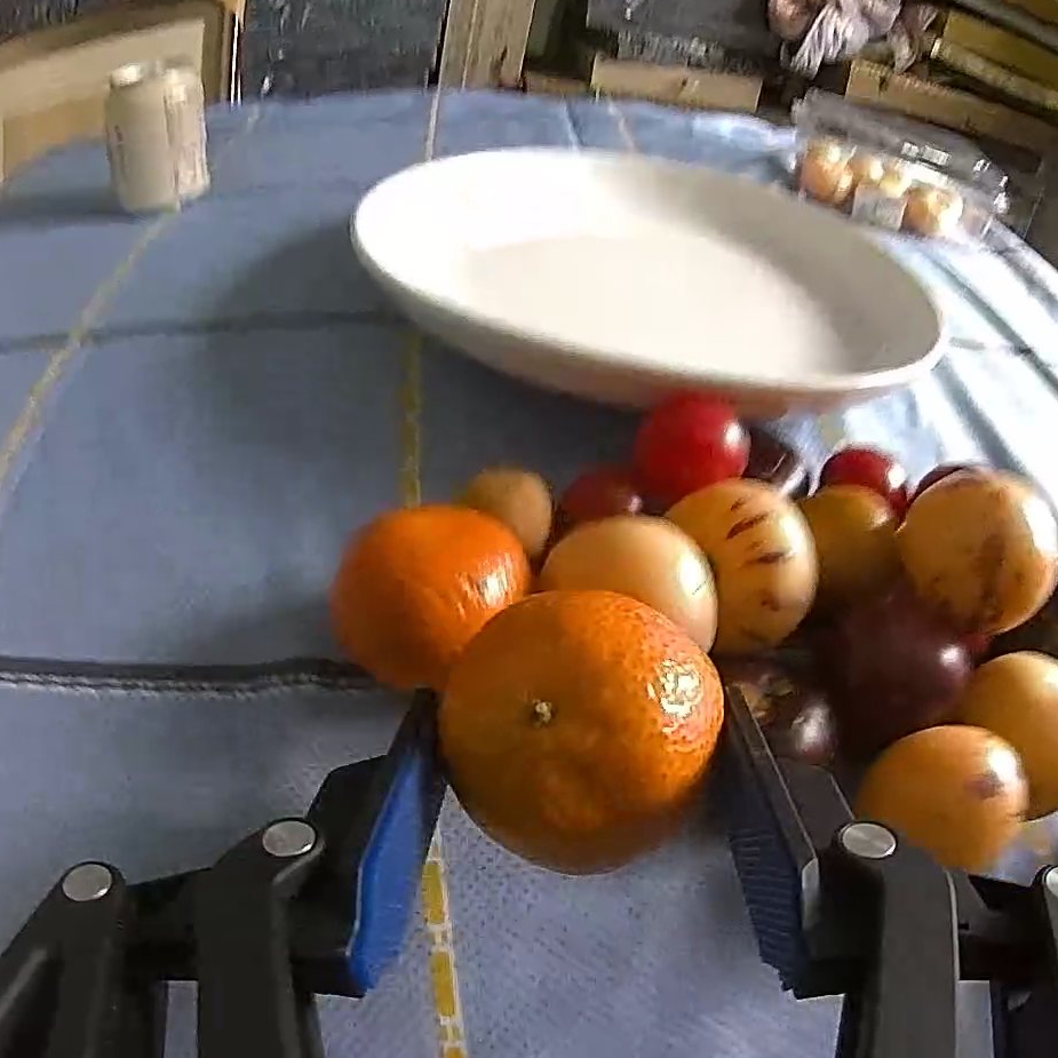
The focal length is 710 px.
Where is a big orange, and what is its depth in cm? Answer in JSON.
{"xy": [580, 710], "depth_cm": 9.7}
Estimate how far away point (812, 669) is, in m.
0.162
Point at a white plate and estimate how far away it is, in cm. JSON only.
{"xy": [606, 277], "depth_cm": 31.2}
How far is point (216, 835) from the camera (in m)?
0.130
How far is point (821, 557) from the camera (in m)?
0.177
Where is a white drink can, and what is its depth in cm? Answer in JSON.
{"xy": [154, 133], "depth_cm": 30.1}
